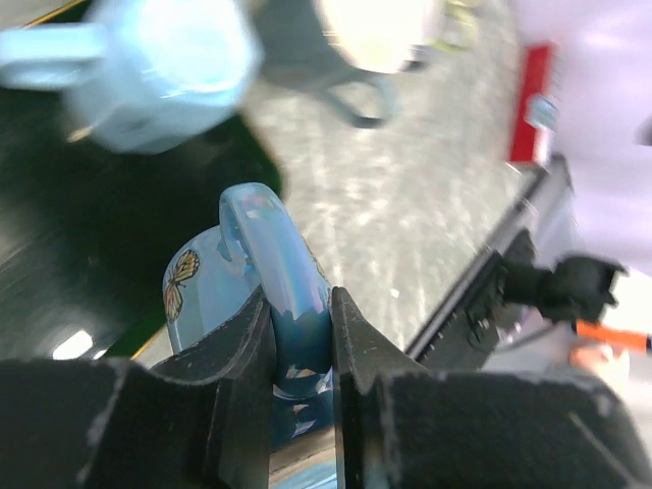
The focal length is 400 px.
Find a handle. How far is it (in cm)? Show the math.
Location: (263, 241)
Endpoints: (240, 184), (321, 382)
Size in pixels = √((321 - 240)² + (382 - 184)²) = 214 px
True size ≈ 7.5 cm
Distance from the camera = focal length · true size / size in pixels = 400 · 7.5 / 214 = 14.0 cm
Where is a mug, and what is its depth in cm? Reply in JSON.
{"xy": [148, 73], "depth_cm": 17.4}
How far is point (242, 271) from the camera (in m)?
0.167
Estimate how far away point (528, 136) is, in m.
0.582
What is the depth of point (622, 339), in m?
0.754
